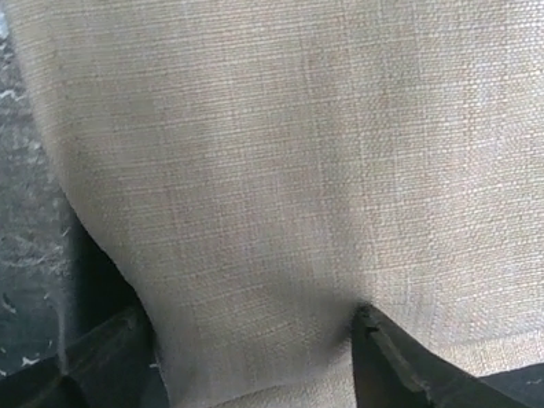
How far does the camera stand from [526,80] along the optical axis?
0.139m

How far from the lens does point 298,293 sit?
14.5cm

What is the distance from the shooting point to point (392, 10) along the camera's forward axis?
0.132 m

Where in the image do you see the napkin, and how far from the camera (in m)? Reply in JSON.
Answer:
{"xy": [465, 118], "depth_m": 0.140}

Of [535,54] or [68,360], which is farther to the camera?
[535,54]

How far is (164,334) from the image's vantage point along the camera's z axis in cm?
14.5

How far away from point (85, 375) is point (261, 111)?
0.068 meters

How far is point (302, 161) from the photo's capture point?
0.454ft

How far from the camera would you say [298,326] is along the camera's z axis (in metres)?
0.147

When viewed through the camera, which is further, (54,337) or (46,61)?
(54,337)

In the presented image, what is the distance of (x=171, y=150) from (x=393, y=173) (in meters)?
0.052

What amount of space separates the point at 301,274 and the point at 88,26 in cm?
7.2

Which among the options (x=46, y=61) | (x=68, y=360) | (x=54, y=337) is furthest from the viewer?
(x=54, y=337)

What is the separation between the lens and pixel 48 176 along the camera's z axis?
13.8cm

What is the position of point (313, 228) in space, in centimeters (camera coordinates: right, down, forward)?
(1.0, 0.6, 14.2)

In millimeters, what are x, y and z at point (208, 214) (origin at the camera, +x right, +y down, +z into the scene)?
(-15, 3, 139)

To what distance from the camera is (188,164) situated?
136 millimetres

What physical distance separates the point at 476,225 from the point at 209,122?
0.069 m
